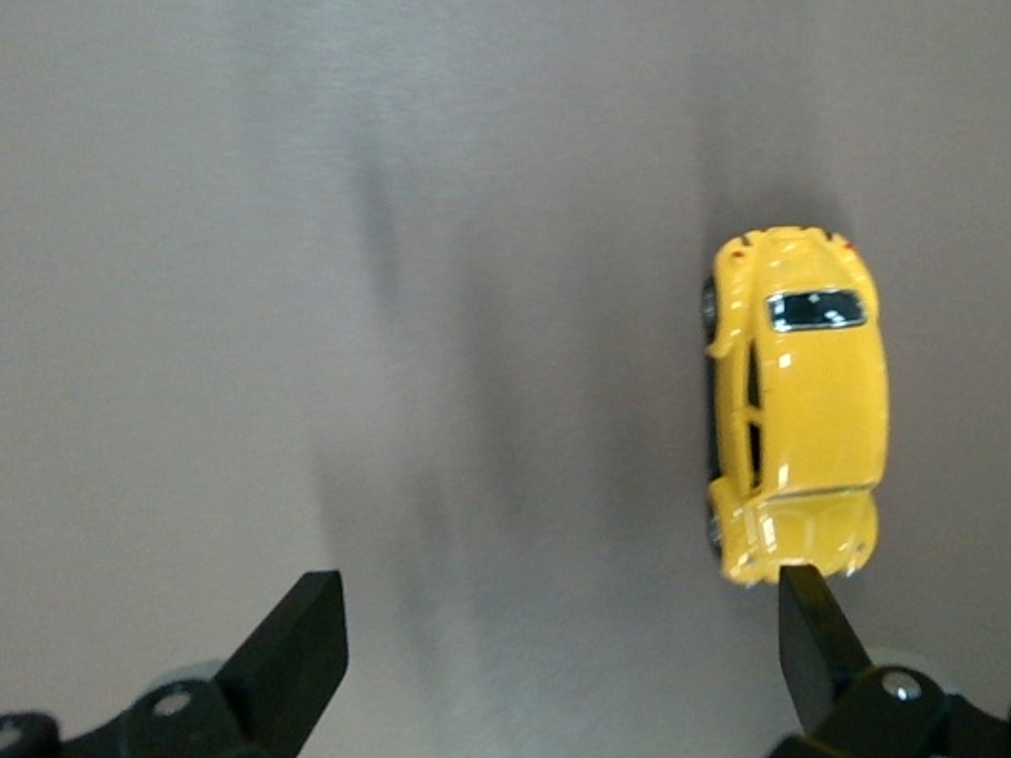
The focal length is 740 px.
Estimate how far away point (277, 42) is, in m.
0.195
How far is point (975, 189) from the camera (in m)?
0.227
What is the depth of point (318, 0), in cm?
19.5
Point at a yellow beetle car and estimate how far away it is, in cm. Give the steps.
Location: (796, 378)
Edge pixels: (709, 407), (886, 402)
Span in the image = √((886 − 709)² + (407 − 402)²) = 177 px
True span ≈ 5.0 cm
Depth = focal length × true span / span in the image = 740 × 5.0 / 177 = 20.9 cm
